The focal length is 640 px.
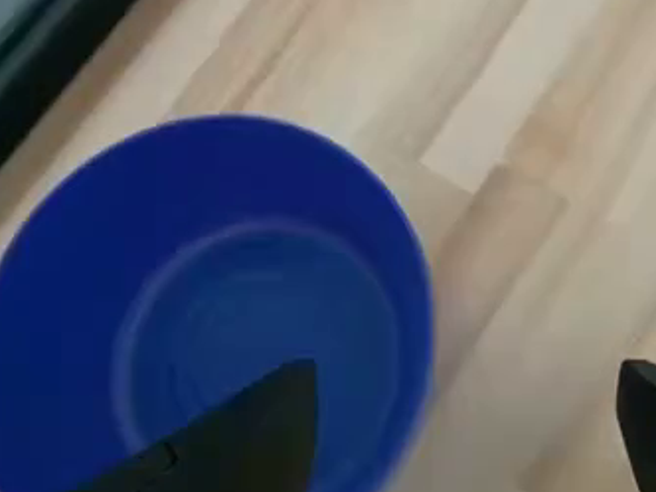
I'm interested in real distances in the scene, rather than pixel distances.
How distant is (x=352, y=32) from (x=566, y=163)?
86 mm

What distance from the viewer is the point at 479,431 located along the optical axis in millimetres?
173

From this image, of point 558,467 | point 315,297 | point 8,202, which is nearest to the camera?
point 558,467

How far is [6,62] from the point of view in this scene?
24.0cm

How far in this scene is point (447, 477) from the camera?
0.562 ft

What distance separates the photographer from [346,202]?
0.588 feet

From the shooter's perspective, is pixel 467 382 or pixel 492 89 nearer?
pixel 467 382

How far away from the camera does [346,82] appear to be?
21.9 centimetres

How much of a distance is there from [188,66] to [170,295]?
0.273ft

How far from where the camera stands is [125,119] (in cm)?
23.5

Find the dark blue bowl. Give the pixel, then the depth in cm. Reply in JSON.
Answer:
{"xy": [204, 317], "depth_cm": 20.3}

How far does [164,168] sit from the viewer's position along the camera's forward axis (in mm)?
185

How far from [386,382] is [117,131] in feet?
0.422

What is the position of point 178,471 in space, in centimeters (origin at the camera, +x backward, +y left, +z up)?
(-6.9, 1.5, -2.4)

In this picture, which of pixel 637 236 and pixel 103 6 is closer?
pixel 637 236

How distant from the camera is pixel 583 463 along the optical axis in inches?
6.44

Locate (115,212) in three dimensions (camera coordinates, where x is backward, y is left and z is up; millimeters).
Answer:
(-187, 58, 9)

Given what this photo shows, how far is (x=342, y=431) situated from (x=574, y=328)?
0.239ft
